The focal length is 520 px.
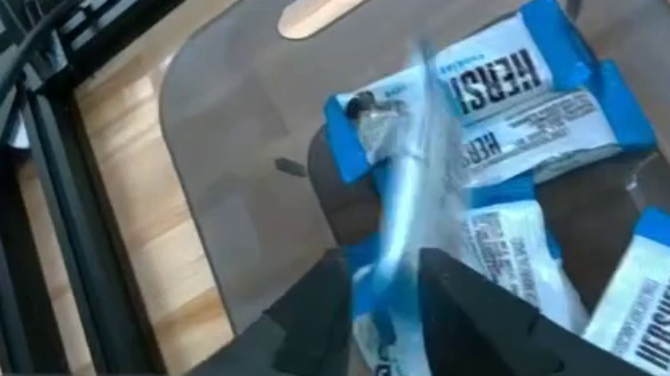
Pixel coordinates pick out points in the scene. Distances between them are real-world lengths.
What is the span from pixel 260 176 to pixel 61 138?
10.8 cm

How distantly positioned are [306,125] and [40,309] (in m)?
0.165

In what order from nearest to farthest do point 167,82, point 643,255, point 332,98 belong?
point 643,255 → point 332,98 → point 167,82

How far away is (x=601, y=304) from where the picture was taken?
155mm

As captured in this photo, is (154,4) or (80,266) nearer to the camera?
(80,266)

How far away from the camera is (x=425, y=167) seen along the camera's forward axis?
167 mm

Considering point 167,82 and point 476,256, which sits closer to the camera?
point 476,256

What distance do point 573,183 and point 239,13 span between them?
0.169m

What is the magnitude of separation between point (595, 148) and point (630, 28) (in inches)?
2.06

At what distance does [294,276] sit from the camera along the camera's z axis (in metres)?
0.219

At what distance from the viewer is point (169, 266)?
0.803ft

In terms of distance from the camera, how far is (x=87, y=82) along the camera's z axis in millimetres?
283

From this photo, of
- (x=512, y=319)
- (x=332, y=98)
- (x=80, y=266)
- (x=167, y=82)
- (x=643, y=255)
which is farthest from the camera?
(x=167, y=82)

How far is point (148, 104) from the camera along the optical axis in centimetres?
26.4

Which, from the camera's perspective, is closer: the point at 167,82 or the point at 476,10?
the point at 476,10

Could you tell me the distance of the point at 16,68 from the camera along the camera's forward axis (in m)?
0.256

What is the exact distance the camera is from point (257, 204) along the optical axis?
9.11 inches

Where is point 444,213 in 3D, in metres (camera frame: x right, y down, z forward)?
(0.035, 0.008, 0.168)

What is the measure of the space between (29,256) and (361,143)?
0.193 m

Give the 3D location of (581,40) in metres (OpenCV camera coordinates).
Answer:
(0.085, -0.051, 0.177)

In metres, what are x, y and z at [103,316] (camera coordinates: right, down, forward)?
(-0.104, 0.057, 0.233)

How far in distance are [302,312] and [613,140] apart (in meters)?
0.135

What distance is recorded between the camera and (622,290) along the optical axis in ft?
0.509
